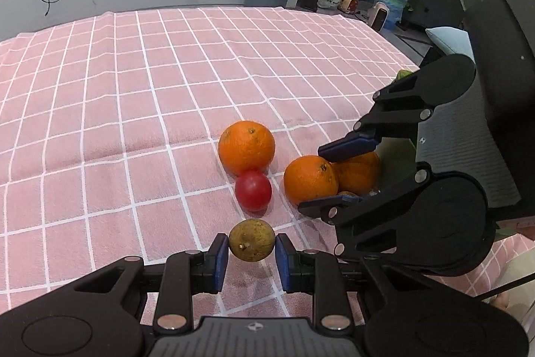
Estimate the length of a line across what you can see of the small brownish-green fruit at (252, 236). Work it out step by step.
Actual span ≈ 2.5 cm
Edge pixels: (252, 218), (252, 262)
Span in the image = 262 − 218 = 44 px
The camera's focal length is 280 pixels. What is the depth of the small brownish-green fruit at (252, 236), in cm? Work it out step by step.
Distance = focal length × actual span ÷ span in the image = 280 × 2.5 ÷ 44 = 15.9 cm
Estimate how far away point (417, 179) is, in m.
0.119
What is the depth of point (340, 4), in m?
1.907
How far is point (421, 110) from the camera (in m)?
0.136
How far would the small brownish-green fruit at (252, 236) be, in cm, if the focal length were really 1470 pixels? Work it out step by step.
Distance = focal length × actual span ÷ span in the image = 1470 × 2.5 ÷ 44 = 83.5 cm
